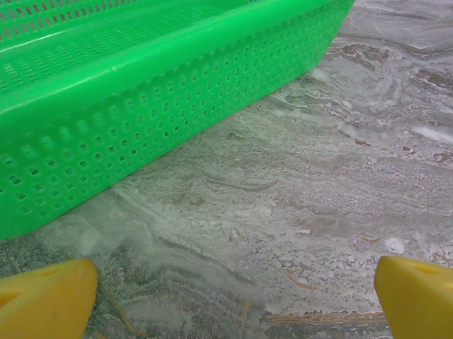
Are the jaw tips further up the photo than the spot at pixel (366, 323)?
Yes.
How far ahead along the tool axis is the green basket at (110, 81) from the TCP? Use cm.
Roughly 3.0 cm ahead of the tips.
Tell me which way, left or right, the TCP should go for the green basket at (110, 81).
left
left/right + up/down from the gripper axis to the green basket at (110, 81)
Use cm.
It's 4.3 cm to the left and 5.8 cm up in the gripper's frame.
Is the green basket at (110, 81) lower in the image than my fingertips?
No.
